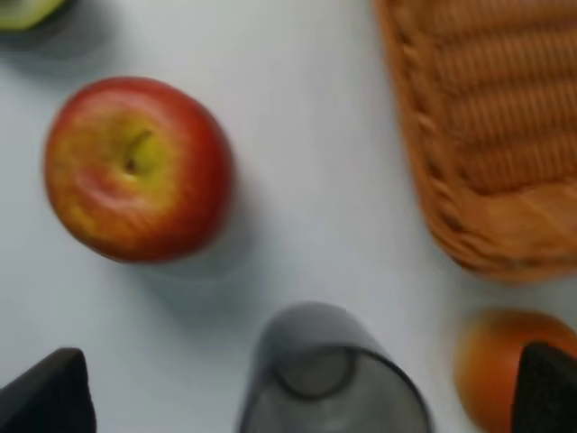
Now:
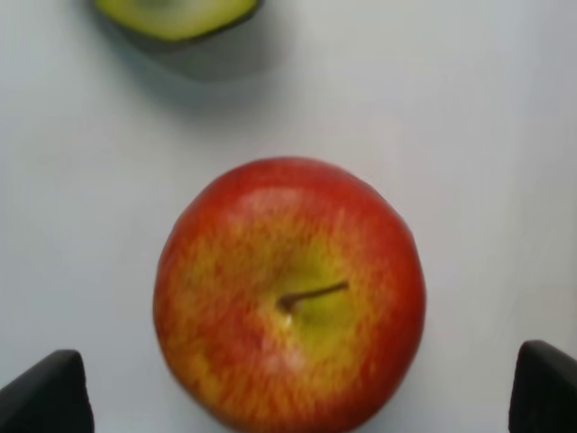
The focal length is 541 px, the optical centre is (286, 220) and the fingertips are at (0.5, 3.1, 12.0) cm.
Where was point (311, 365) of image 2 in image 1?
[150, 196]
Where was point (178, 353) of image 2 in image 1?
[63, 210]
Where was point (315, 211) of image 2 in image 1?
[127, 99]
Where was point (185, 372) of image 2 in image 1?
[70, 220]
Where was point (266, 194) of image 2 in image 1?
[94, 97]
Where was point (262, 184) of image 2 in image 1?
[92, 92]
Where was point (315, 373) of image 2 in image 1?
[154, 200]
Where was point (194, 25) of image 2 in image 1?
[35, 16]
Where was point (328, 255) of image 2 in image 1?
[141, 124]
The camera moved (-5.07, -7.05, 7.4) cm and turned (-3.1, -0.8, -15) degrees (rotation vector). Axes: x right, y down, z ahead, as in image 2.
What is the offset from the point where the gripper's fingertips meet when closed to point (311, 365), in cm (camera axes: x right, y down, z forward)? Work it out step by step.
In image 1: (150, 196)
Lens distortion: small
With the camera's turn undone = (150, 196) rotated by (3.1, 0.8, 15) degrees = (172, 133)
Parallax in y = 133 − 365 = -232 px
Pixels from centre = 133 − 220 = -87 px
Depth = (focal length × move down − pixels from centre × move ahead) ÷ parallax = (541 × (-7.05) − (-87) × 7.4) ÷ (-232) = (-3814.05 − (-643.8)) ÷ (-232) = -3170.25 ÷ (-232) = 13.7 cm
Right of the camera = (x − centre x) × depth ÷ focal length = (311 − 286) × 13.7 ÷ 541 = 0.6 cm
Down from the camera = (y − centre y) × depth ÷ focal length = (365 − 220) × 13.7 ÷ 541 = 3.7 cm
From the fingertips = (right, down, depth) − fingertips = (0.6, 3.7, 13.7) − (0.5, 3.1, 12.0) = (0.1, 0.6, 1.7) cm
Between the fingers? maybe
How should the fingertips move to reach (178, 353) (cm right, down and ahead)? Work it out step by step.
In image 1: (63, 210)
Lens distortion: small
With the camera's turn undone = (63, 210) rotated by (3.1, 0.8, 15) degrees = (85, 125)
Parallax in y = 125 − 353 = -228 px
Pixels from centre = 125 − 220 = -95 px
Depth = (focal length × move down − pixels from centre × move ahead) ÷ parallax = (541 × (-7.05) − (-95) × 7.4) ÷ (-228) = (-3814.05 − (-703)) ÷ (-228) = -3111.05 ÷ (-228) = 13.6 cm
Right of the camera = (x − centre x) × depth ÷ focal length = (178 − 286) × 13.6 ÷ 541 = -2.7 cm
Down from the camera = (y − centre y) × depth ÷ focal length = (353 − 220) × 13.6 ÷ 541 = 3.3 cm
From the fingertips = (right, down, depth) − fingertips = (-2.7, 3.3, 13.6) − (0.5, 3.1, 12.0) = (-3.2, 0.2, 1.6) cm
Between the fingers? maybe
